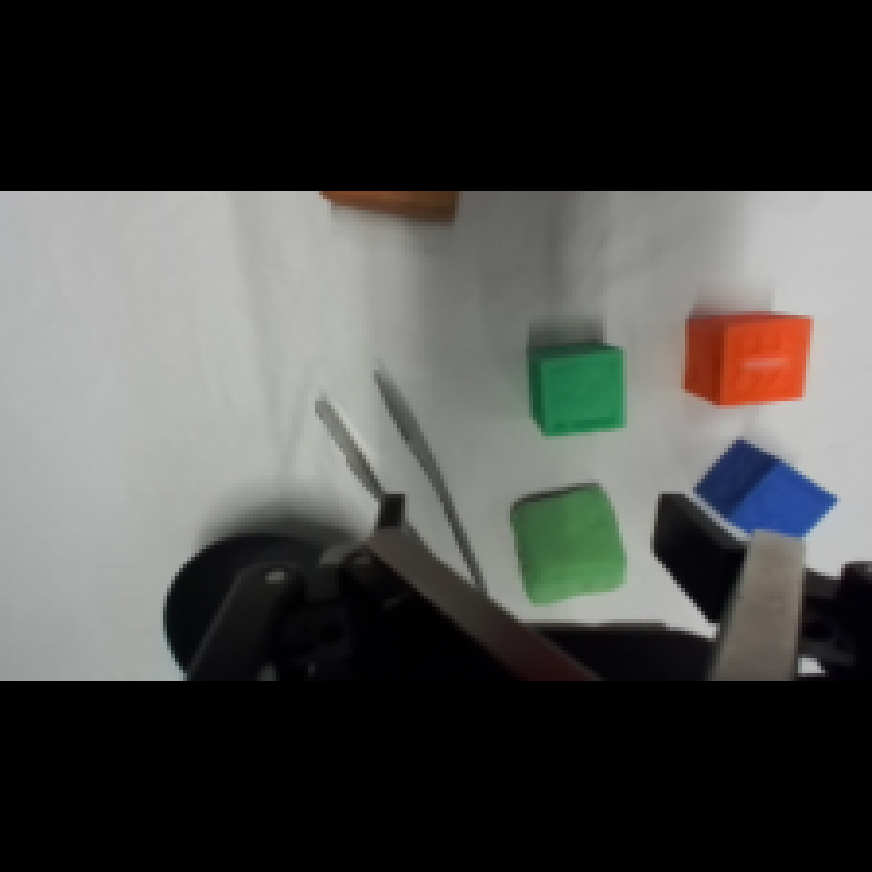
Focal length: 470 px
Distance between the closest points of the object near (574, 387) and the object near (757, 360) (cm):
6 cm
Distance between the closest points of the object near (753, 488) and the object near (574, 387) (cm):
10 cm
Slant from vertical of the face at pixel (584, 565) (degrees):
78 degrees
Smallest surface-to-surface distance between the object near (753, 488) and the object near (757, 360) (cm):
4 cm
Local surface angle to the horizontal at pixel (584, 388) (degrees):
3 degrees
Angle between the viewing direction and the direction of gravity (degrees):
16 degrees
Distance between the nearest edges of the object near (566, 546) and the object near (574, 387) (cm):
6 cm
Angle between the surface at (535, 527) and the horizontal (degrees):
31 degrees
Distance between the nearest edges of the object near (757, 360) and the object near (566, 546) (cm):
10 cm
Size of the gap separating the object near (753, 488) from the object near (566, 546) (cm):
7 cm
